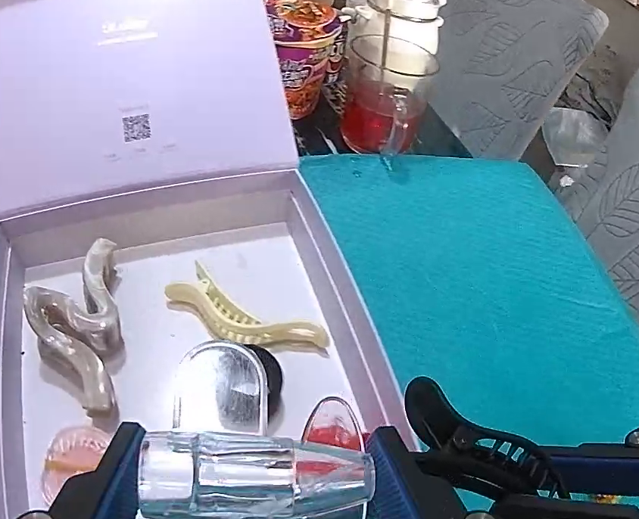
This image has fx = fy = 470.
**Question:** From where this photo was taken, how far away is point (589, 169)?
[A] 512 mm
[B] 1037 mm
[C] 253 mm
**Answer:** [A] 512 mm

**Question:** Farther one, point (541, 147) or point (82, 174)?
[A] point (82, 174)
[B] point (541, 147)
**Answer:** [B] point (541, 147)

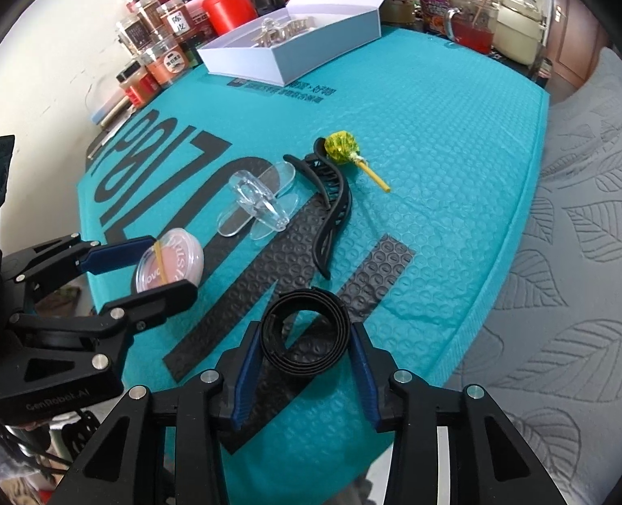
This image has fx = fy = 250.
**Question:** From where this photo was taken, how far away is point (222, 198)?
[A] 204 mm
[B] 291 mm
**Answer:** [A] 204 mm

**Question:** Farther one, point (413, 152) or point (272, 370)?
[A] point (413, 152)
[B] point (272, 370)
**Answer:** [A] point (413, 152)

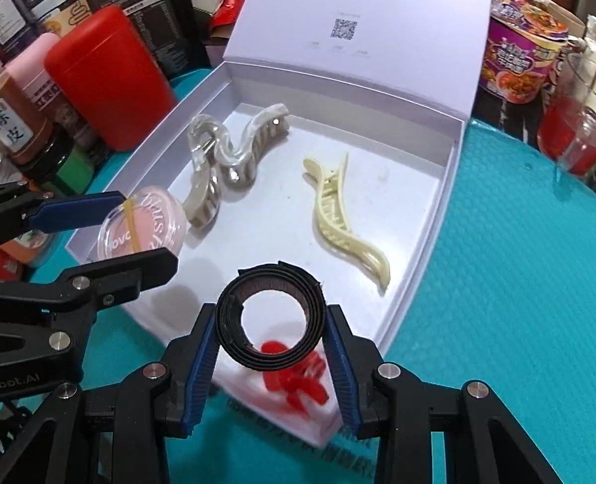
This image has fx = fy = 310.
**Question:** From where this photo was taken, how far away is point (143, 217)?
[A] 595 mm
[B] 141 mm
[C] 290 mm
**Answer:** [B] 141 mm

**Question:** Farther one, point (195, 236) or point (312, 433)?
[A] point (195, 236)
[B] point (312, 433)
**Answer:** [A] point (195, 236)

